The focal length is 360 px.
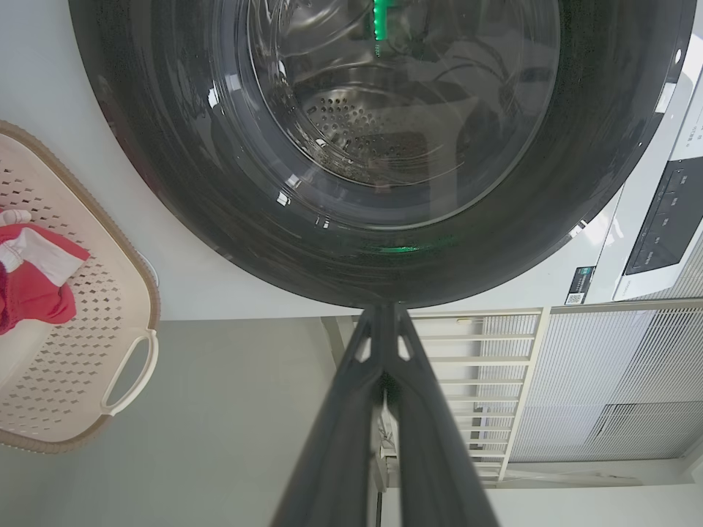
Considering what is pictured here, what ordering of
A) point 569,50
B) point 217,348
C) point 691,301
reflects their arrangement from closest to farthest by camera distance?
point 569,50 → point 217,348 → point 691,301

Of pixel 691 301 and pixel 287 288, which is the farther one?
pixel 691 301

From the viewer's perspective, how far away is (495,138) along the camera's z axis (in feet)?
1.25

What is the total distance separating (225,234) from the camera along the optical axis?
17.62 inches

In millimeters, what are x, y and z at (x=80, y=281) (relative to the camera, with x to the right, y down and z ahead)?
(-367, 25, 510)

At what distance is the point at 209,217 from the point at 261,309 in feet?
0.60

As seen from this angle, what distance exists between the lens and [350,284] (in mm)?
461

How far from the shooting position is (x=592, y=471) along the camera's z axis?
7.242 feet

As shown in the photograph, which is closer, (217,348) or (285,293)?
(285,293)

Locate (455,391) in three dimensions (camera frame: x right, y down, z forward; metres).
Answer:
(0.561, 0.691, 1.857)

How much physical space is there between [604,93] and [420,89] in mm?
182

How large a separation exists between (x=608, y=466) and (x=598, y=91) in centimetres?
290.6

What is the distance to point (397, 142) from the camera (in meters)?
0.43

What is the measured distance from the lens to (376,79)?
1.329 feet

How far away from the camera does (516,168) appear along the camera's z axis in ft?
1.24

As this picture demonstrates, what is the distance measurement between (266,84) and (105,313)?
370 millimetres

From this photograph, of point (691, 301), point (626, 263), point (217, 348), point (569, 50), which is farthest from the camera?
point (691, 301)

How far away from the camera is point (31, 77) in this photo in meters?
0.42

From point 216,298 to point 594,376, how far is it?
2.07m

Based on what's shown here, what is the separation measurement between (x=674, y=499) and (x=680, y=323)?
141.2 centimetres

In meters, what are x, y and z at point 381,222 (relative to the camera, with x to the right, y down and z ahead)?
(0.040, -0.053, 0.462)

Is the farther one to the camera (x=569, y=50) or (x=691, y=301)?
(x=691, y=301)

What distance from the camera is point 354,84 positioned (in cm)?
41.2
